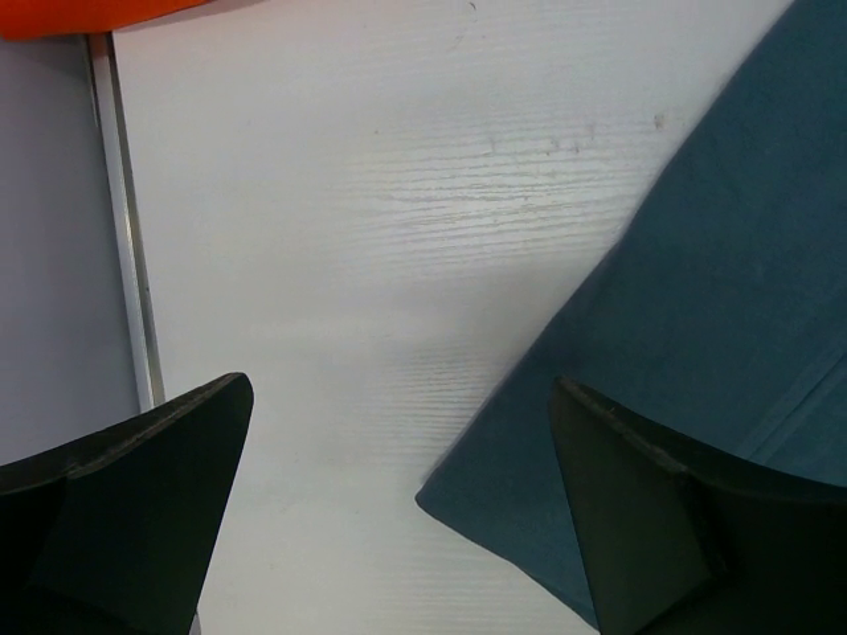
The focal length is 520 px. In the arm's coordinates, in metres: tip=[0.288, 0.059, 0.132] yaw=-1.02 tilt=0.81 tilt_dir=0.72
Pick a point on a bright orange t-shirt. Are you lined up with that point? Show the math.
Bright orange t-shirt: pixel (54, 23)
Spot straight below the gripper: (447, 339)
Error right in the picture ~ -0.203 m
Error up in the picture ~ 0.161 m
Picture right, in the arm's axes = (cos(yaw), sin(yaw)) = (cos(-1.02), sin(-1.02)) = (0.523, -0.852)
Picture up, in the arm's axes = (-sin(yaw), cos(yaw)) = (0.852, 0.523)
Move = error right * picture right + error up * picture up = -0.203 * (0.523, -0.852) + 0.161 * (0.852, 0.523) = (0.031, 0.257) m
Target = tip + move = (0.288, 0.059) + (0.031, 0.257) = (0.319, 0.316) m
Distance to move = sqrt(0.031**2 + 0.257**2) = 0.259 m
Lined up (within 0.02 m)? 0.259 >= 0.02, so no
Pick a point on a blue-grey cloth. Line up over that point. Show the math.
Blue-grey cloth: pixel (707, 324)
Spot straight below the gripper: (447, 339)
Error right in the picture ~ 0.123 m
Error up in the picture ~ 0.010 m
Picture right, in the arm's axes = (cos(yaw), sin(yaw)) = (cos(-1.02), sin(-1.02)) = (0.523, -0.852)
Picture up, in the arm's axes = (-sin(yaw), cos(yaw)) = (0.852, 0.523)
Move = error right * picture right + error up * picture up = 0.123 * (0.523, -0.852) + 0.010 * (0.852, 0.523) = (0.073, -0.100) m
Target = tip + move = (0.288, 0.059) + (0.073, -0.100) = (0.361, -0.041) m
Distance to move = sqrt(0.073**2 + (-0.100)**2) = 0.124 m
Lined up before moving (within 0.02 m)? 0.124 >= 0.02, so no
